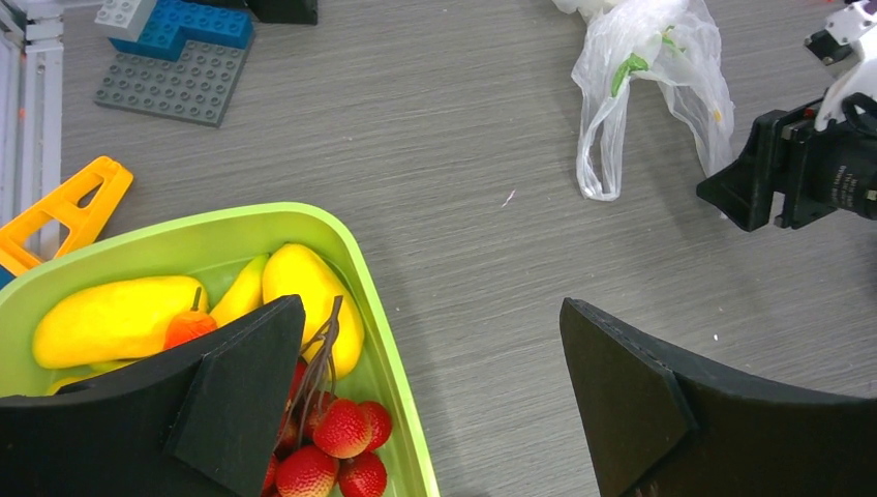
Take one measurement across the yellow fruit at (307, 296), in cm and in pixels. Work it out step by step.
Real span ≈ 11.0 cm
Edge pixels: (272, 255), (359, 355)
Apparent span = √((359 - 272)² + (355 - 255)²) = 133 px
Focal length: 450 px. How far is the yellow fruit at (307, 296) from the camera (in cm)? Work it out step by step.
Distance from the camera = focal length · real span / apparent span = 450 · 11.0 / 133 = 37.2 cm
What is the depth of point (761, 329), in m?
0.434
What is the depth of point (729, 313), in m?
0.437
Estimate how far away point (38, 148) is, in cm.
44.9
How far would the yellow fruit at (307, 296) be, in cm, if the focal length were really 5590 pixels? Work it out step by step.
Distance from the camera = focal length · real span / apparent span = 5590 · 11.0 / 133 = 462.3 cm
